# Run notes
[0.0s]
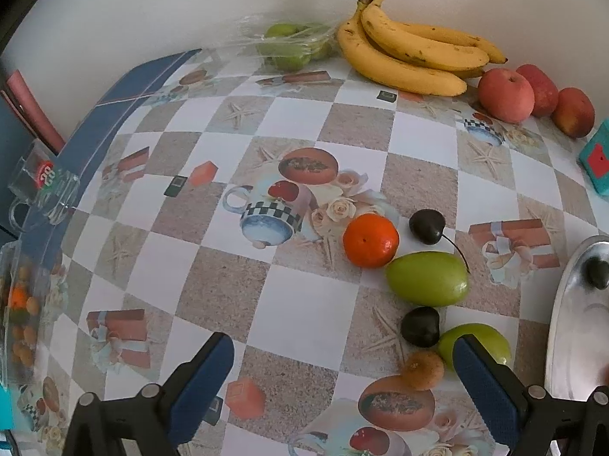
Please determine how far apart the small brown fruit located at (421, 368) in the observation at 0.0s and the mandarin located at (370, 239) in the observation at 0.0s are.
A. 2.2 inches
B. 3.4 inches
B
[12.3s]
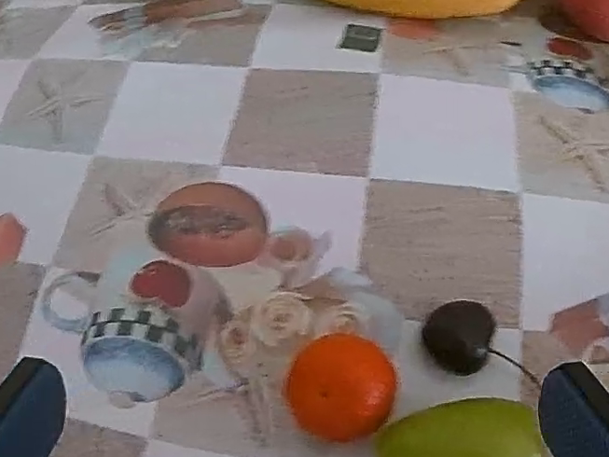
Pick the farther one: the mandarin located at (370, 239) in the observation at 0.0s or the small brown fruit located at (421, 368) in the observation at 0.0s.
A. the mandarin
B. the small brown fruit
A
